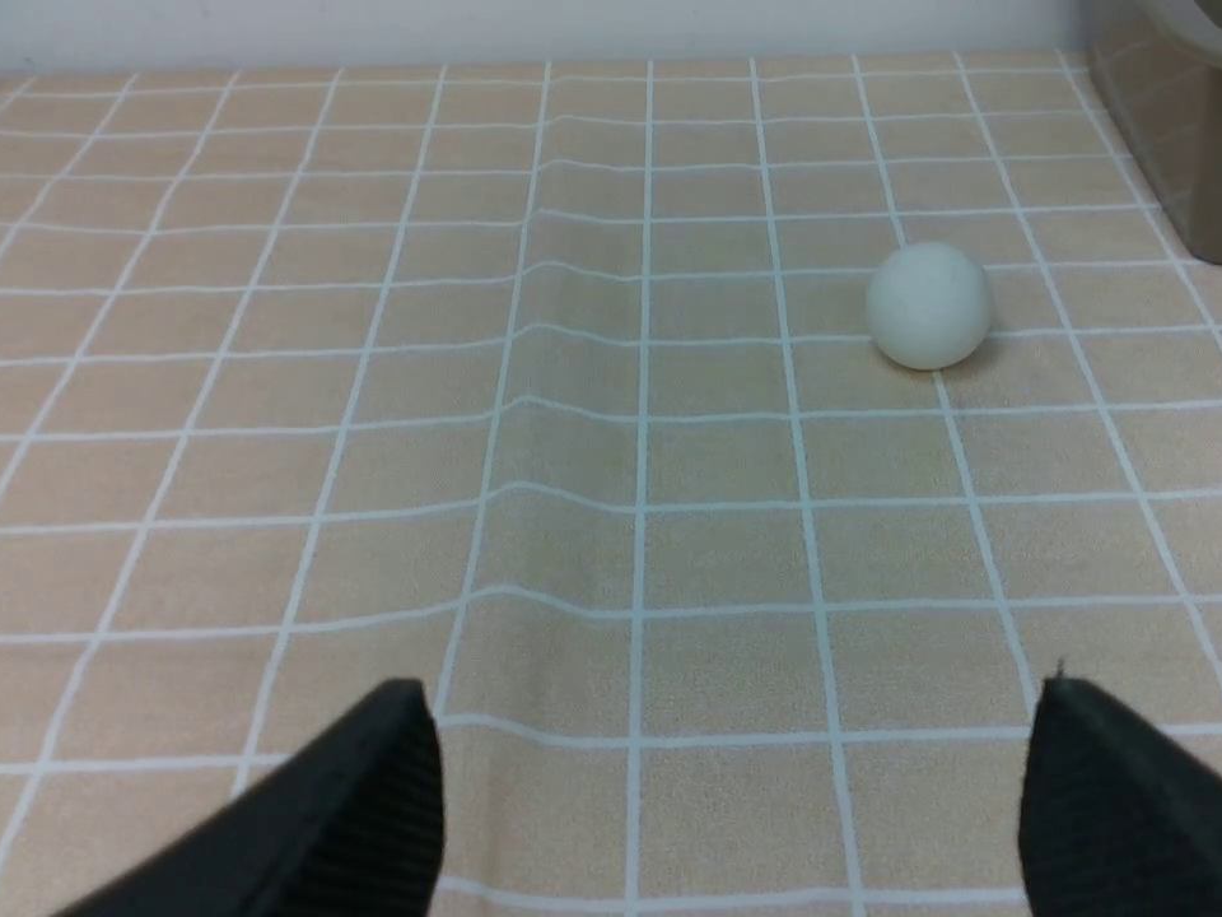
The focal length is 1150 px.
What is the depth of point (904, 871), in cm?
24.9
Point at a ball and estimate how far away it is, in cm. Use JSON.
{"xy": [928, 297], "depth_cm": 34.8}
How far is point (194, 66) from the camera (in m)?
0.54
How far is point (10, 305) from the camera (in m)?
0.40
